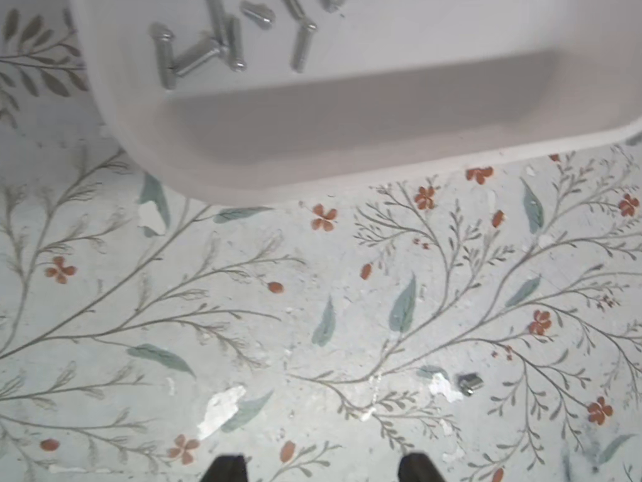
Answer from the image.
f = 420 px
What is the distance between the camera and the screws near (260, 16)? (Unit: cm) Tell me briefly.
Answer:
Relative to the camera, the screws near (260, 16) sits at a depth of 20.0 cm.
What is the distance between the camera and the point at (486, 347)? (Unit: cm) Tell me briefly.
Answer:
Relative to the camera, the point at (486, 347) sits at a depth of 24.1 cm.
What is the distance between the camera and the point at (512, 48)? (Unit: cm) Tell me briefly.
Answer:
Relative to the camera, the point at (512, 48) sits at a depth of 22.2 cm.
What is the distance between the camera and the point at (190, 5)? (Unit: cm) Tell me briefly.
Answer:
Relative to the camera, the point at (190, 5) sits at a depth of 19.5 cm.
What is the distance between the camera and the point at (315, 464)? (Unit: cm) Tell me briefly.
Answer:
Relative to the camera, the point at (315, 464) sits at a depth of 22.9 cm.
